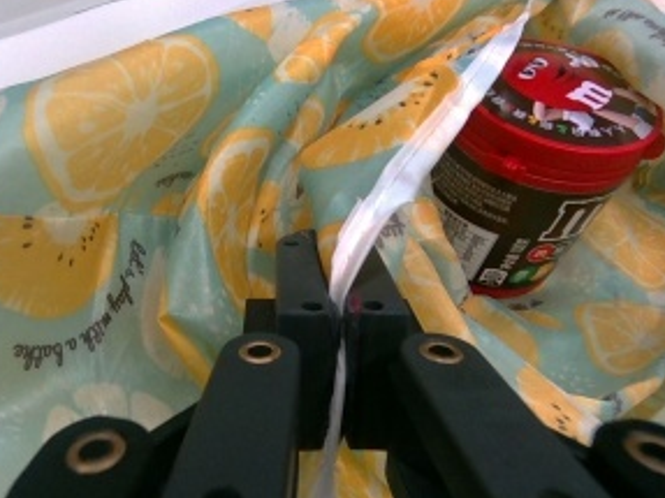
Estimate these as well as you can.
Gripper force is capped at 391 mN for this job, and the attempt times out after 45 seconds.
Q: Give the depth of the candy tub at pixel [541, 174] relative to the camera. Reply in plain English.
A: 15.8 cm from the camera.
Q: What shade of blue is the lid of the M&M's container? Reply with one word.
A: Red
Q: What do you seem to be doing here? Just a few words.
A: Pulling at the edge of a patterned bag
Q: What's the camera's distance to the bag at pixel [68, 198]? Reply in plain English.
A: 9.8 cm, roughly.
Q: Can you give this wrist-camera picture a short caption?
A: Gripper holding fruit-print fabric's white edge
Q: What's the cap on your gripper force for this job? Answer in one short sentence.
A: My gripper force is capped at 391 mN.
